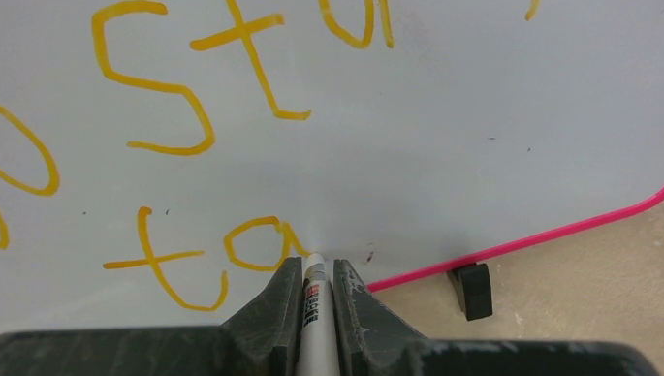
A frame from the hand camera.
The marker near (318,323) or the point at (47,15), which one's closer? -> marker near (318,323)
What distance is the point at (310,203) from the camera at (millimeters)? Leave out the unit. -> 176
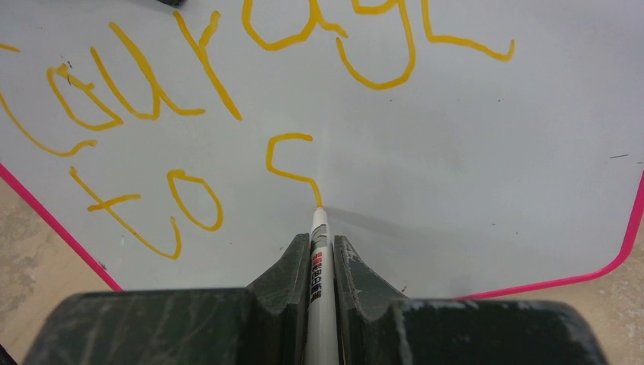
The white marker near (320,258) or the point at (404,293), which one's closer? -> white marker near (320,258)
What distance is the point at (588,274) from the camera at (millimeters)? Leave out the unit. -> 221
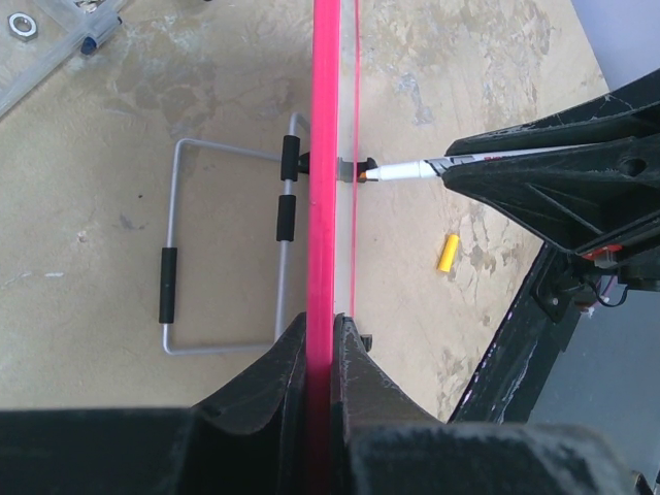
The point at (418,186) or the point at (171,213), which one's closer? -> point at (171,213)
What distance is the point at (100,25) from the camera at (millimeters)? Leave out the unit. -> 276
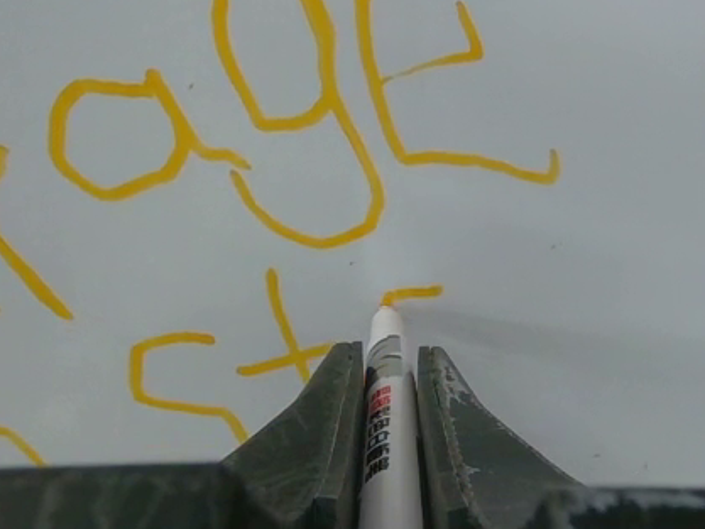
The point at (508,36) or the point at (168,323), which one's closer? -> point at (508,36)
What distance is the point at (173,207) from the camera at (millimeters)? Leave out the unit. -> 178
